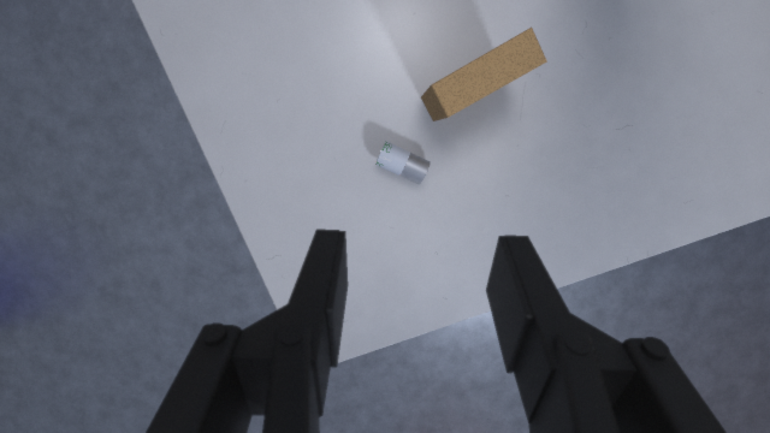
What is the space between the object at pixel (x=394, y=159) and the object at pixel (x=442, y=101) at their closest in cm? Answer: 3.7 cm
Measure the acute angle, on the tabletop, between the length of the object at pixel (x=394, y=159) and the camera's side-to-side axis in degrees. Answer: 25°
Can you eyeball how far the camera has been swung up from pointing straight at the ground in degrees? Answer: 12°
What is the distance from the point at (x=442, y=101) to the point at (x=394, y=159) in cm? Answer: 10.2 cm
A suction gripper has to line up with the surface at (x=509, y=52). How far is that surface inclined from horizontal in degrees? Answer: 0°
